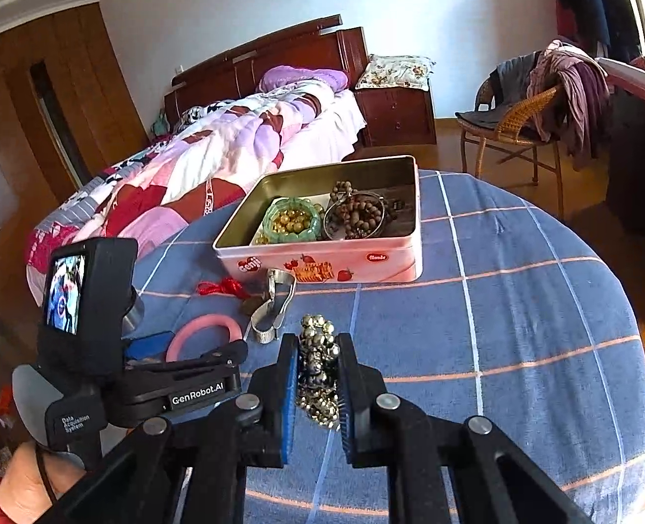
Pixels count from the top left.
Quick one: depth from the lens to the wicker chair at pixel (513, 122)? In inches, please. 32.2
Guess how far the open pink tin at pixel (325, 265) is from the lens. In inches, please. 10.4
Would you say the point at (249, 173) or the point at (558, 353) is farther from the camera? point at (249, 173)
